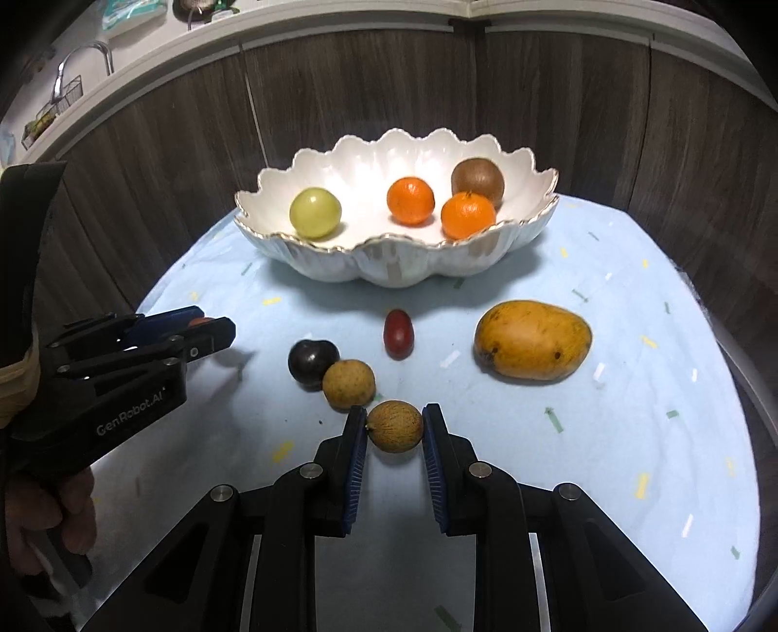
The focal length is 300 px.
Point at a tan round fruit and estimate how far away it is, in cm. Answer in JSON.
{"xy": [394, 427], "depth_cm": 11.1}
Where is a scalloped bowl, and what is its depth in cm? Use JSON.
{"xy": [389, 263], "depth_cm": 15.8}
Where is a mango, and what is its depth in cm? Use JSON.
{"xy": [533, 339], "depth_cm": 14.0}
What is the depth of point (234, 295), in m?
0.23
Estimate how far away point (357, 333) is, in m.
0.19
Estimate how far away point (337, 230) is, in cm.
27.3
